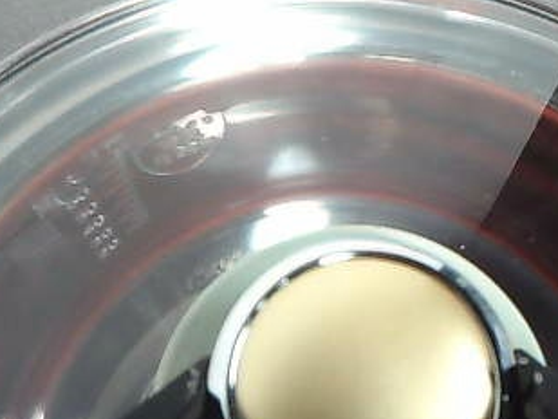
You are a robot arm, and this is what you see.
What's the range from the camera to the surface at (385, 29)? 22.0 cm
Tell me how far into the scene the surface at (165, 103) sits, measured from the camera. 22.0 cm
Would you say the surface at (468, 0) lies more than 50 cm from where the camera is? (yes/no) No
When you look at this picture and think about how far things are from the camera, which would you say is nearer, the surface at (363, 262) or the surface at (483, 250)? The surface at (363, 262)
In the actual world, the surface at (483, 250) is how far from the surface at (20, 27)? 24.4 cm
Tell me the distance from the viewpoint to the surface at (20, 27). 38.0 cm
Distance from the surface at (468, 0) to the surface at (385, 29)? 2.4 cm
